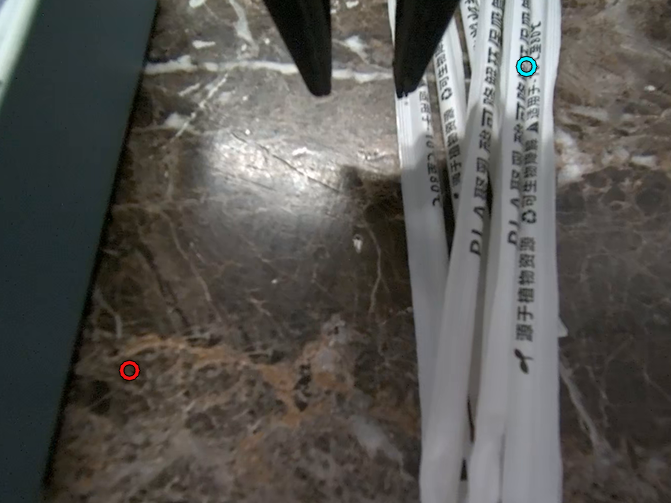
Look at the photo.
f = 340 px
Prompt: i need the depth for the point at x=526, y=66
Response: 4.3 inches

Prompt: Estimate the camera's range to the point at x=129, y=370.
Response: 4.1 inches

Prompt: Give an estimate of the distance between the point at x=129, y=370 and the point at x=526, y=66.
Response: 6.0 inches

